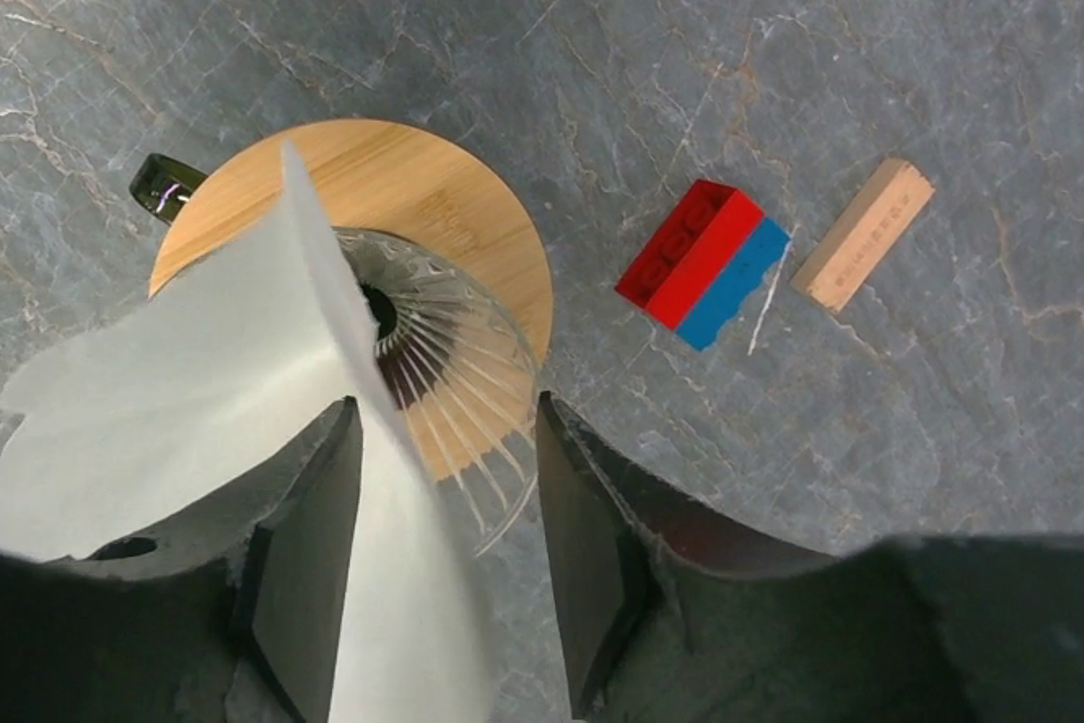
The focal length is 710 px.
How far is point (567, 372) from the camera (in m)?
0.340
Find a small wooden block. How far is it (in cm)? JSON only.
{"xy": [887, 202], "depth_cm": 33.1}
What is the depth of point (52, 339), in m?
0.284
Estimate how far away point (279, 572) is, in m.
0.082
